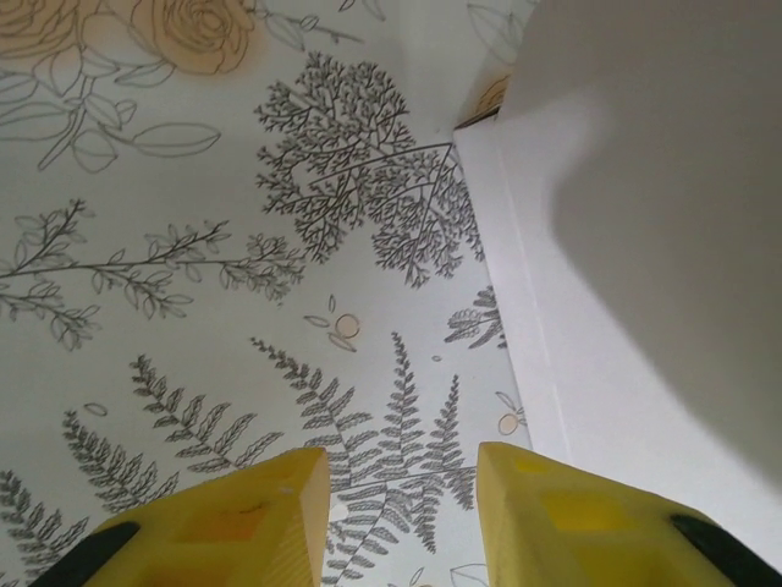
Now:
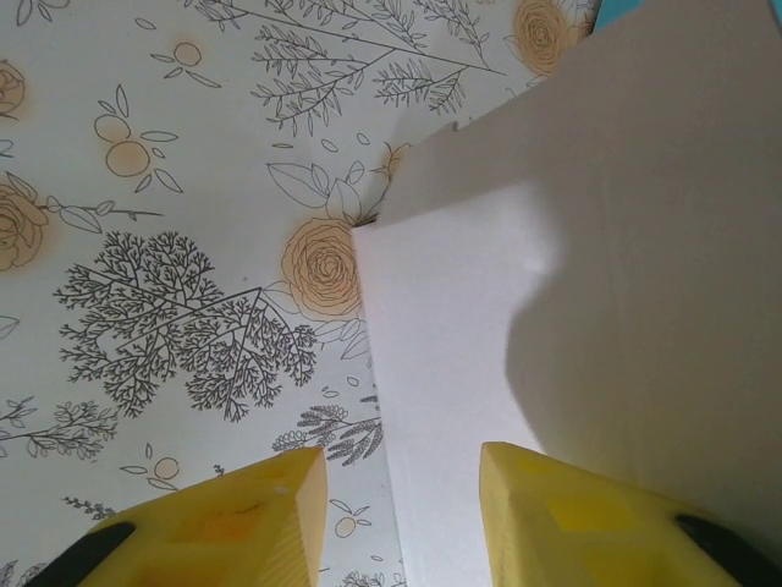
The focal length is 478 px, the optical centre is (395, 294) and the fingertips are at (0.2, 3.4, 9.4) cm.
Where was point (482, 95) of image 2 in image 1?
out of view
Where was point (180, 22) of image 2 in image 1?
out of view
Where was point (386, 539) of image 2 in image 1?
[538, 443]
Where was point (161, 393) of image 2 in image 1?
[348, 241]
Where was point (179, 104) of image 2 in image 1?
out of view
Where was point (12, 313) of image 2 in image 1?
[214, 124]
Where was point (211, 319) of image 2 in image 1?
[402, 169]
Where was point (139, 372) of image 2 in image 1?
[329, 214]
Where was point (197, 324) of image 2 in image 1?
[387, 172]
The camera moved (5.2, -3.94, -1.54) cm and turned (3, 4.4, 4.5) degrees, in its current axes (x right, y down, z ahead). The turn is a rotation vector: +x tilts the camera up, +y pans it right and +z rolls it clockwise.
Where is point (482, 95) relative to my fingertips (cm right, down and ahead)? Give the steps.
Match in image 1: out of view, so can't triangulate
Estimated depth: about 22.9 cm
Right of the camera = (x - centre x) * depth / focal length = (482 - 395) * 22.9 / 478 = 4.2 cm
Down from the camera = (y - centre y) * depth / focal length = (95 - 294) * 22.9 / 478 = -9.5 cm
From the fingertips = (right, down, depth) - fingertips = (4.2, -9.5, 22.9) - (0.2, 3.4, 9.4) = (4.0, -12.9, 13.5) cm
Between the fingers? no
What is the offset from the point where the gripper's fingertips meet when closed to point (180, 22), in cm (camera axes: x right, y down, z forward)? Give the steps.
Match in image 1: out of view, so can't triangulate
Estimated depth: about 16.1 cm
Right of the camera: about -7.3 cm
Down from the camera: about -9.3 cm
From the fingertips = (right, down, depth) - fingertips = (-7.3, -9.3, 16.1) - (0.2, 3.4, 9.4) = (-7.5, -12.7, 6.7) cm
Between the fingers? no
